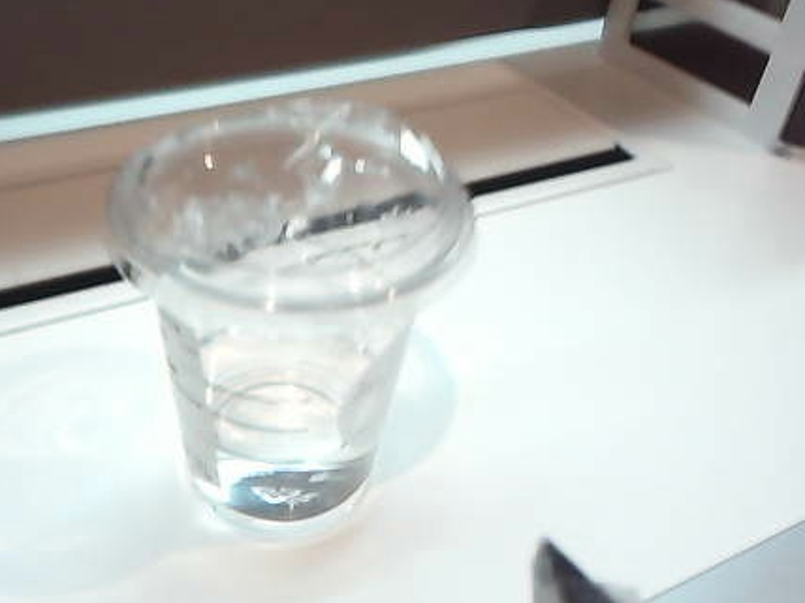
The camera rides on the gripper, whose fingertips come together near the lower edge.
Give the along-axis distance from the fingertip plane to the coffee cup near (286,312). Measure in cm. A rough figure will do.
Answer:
10
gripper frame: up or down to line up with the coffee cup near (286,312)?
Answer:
down
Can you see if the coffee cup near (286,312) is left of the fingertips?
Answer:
No.
